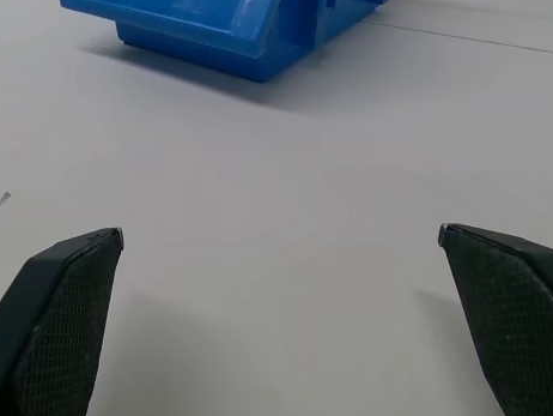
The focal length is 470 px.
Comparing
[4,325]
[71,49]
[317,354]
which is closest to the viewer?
[4,325]

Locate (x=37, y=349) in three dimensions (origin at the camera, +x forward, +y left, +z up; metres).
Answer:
(0.059, 0.031, -0.019)

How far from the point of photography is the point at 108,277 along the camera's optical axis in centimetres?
9.1

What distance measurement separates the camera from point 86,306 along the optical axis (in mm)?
77

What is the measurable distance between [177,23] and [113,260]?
0.490ft

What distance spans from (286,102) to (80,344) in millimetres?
168

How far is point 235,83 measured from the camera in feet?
0.765

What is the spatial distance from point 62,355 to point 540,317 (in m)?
0.070

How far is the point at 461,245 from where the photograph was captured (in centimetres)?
9.9

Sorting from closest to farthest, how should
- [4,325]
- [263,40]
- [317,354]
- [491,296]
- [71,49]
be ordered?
[4,325] < [491,296] < [317,354] < [263,40] < [71,49]

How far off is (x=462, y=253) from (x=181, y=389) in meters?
0.066

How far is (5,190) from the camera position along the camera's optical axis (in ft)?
0.532

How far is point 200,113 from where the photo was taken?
212 millimetres

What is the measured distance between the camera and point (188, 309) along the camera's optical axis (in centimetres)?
12.2

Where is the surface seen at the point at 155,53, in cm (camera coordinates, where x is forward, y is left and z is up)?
(25.6, 6.8, 8.6)

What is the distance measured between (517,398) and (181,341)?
7.1 cm

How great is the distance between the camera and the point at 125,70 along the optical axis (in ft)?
0.794

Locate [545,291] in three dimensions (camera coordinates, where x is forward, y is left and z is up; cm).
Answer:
(7.2, -3.9, -1.2)

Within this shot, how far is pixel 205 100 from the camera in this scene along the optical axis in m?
0.221

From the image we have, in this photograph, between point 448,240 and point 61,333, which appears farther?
point 448,240

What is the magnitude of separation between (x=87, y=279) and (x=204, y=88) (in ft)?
0.549

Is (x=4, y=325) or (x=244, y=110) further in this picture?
(x=244, y=110)
